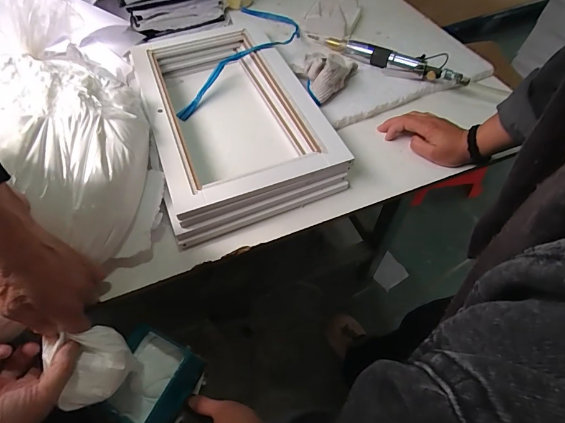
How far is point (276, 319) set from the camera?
111.0 cm

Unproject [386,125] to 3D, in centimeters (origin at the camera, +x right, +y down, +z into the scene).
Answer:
(17.2, -14.3, 59.4)

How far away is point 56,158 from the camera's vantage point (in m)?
0.43

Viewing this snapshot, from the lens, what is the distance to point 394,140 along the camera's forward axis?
0.60 m

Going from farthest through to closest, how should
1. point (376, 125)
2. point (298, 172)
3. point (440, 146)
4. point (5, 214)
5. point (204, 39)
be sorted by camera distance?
point (204, 39)
point (376, 125)
point (440, 146)
point (298, 172)
point (5, 214)

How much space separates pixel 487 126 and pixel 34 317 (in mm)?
613

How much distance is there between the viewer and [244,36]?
0.72 meters

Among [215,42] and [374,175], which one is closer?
[374,175]

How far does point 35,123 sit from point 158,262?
233 mm

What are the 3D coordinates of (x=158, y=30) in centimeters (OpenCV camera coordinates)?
(-27.3, -39.8, 78.5)

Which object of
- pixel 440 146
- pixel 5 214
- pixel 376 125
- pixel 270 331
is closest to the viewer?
pixel 5 214

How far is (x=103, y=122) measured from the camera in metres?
0.49

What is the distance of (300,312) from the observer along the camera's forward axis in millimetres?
1102

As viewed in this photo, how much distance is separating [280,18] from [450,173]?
50.6 centimetres

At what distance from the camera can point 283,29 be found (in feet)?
2.58

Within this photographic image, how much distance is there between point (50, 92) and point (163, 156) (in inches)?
6.85

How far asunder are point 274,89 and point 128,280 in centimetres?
40.3

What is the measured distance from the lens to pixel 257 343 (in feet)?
3.65

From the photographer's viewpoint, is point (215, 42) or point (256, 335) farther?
point (256, 335)

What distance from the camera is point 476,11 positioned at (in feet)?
7.74

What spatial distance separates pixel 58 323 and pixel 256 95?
48.9 centimetres

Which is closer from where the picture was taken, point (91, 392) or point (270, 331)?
point (91, 392)

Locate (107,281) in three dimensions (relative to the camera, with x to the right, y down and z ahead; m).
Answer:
(-0.223, 0.089, 0.457)
